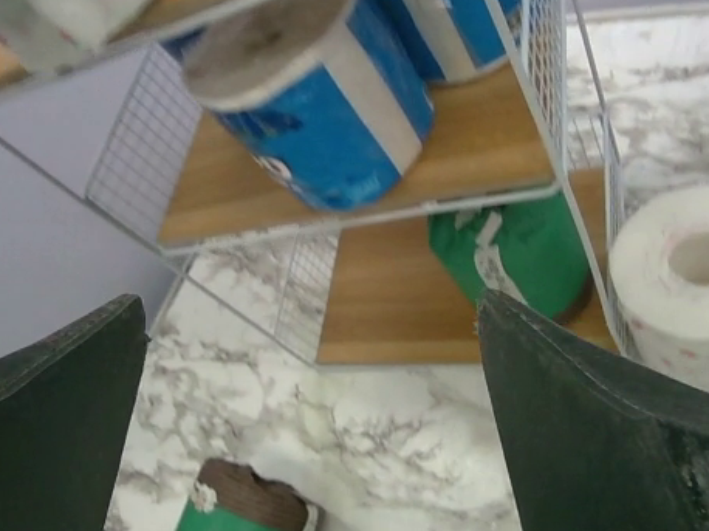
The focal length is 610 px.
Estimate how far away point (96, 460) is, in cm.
11.7
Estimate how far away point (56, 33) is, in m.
0.245
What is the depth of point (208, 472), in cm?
51.1
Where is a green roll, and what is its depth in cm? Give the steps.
Position in the image: (520, 251)
Edges: (452, 276), (583, 254)
Size in pixels = √((583 − 452)² + (276 − 254)²) = 133 px
True size ≈ 10.1 cm
Distance = focal length × true size ÷ size in pixels = 610 × 10.1 ÷ 133 = 46.3 cm
